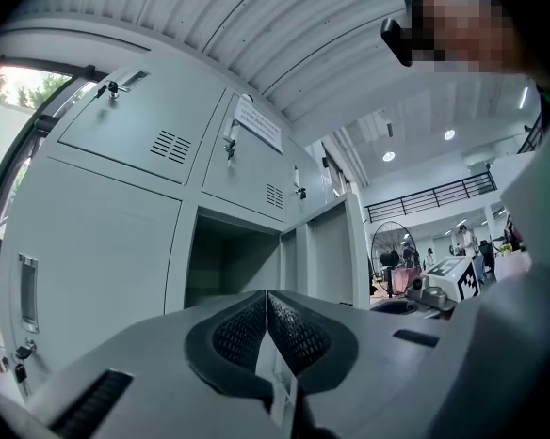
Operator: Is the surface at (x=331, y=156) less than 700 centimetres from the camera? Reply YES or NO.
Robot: YES
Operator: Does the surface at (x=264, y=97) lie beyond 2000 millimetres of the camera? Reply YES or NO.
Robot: NO
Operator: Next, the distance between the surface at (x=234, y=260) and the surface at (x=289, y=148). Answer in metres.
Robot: Approx. 0.533 metres
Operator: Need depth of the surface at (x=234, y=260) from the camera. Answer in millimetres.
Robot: Approx. 574 millimetres
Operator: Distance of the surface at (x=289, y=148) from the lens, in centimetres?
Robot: Approx. 57.4 centimetres
